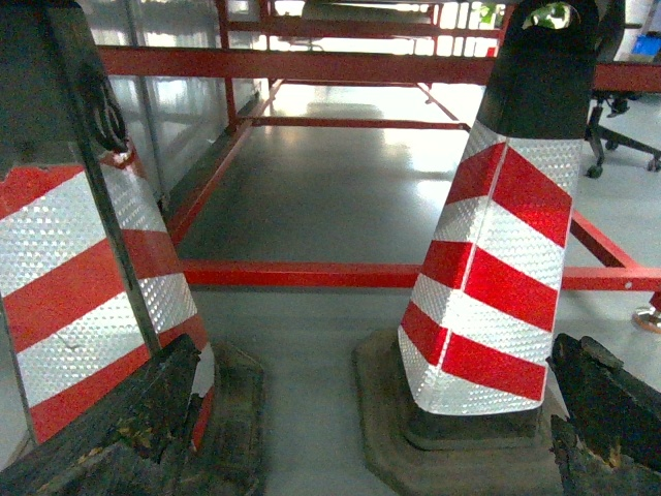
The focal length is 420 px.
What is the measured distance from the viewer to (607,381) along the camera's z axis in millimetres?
89

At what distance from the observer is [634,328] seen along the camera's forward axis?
0.979 m

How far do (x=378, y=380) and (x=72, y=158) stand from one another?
607 millimetres

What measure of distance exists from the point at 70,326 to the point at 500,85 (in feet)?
1.792

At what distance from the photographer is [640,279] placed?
90.4 centimetres

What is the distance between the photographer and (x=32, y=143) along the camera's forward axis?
1.197ft

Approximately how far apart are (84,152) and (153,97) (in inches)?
37.65

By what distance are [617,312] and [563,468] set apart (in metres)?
1.126

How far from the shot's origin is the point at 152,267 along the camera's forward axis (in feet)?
1.572

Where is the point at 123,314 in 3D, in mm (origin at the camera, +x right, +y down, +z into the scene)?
(-232, 60, 443)

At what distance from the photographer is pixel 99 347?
17.87 inches

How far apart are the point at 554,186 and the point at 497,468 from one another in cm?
43.4

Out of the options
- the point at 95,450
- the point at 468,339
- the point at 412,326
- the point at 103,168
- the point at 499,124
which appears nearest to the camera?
the point at 95,450

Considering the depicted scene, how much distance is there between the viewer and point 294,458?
26.55 inches

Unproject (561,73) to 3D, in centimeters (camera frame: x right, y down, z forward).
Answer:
(23.7, -19.9, 44.4)

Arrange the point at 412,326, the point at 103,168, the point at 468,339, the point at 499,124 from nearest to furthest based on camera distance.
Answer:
the point at 103,168
the point at 499,124
the point at 468,339
the point at 412,326

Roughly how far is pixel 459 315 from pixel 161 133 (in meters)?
1.099

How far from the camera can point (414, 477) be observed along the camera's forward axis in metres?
0.624

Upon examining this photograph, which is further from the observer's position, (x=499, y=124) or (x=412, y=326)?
(x=412, y=326)

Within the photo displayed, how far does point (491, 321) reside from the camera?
0.569 meters

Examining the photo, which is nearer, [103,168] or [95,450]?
[95,450]

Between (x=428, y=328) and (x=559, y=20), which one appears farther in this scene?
(x=428, y=328)

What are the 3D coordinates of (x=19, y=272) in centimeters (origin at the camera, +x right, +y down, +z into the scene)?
(-32.0, 1.4, 41.2)
